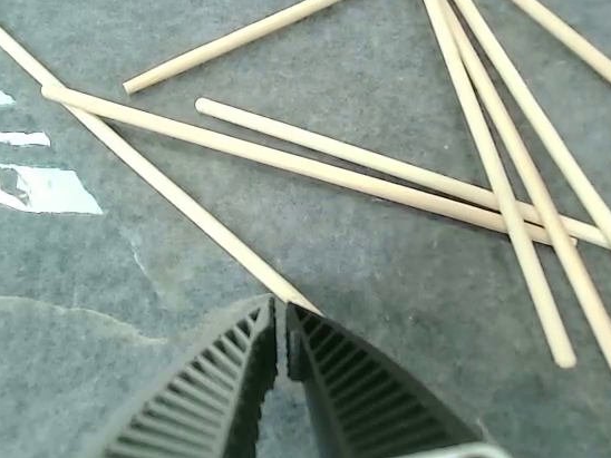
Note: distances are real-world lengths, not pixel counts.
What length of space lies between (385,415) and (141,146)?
138 mm

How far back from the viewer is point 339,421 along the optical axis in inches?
3.35

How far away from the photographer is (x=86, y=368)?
156 millimetres

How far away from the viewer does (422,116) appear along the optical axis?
7.43 inches

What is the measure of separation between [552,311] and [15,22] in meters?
0.230

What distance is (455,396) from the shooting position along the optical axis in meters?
0.152

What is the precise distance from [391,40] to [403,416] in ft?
0.522

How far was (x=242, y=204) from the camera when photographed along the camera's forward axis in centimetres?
17.6

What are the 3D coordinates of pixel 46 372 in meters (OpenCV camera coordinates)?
(-0.079, 0.044, 0.156)

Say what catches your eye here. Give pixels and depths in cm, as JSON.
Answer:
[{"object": "scrap", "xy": [60, 192], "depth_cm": 17.8}, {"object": "long chopstick", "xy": [163, 185], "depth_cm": 17.6}]

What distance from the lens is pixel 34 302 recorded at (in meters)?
0.164

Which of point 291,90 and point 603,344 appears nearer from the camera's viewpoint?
point 603,344

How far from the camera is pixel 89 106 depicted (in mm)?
188

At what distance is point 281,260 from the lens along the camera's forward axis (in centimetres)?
16.9

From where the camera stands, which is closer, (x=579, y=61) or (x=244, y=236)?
(x=244, y=236)

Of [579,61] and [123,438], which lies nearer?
[123,438]

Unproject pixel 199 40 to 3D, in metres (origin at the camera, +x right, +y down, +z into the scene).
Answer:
(-0.042, -0.075, 0.203)

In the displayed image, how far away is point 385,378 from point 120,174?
12.6cm
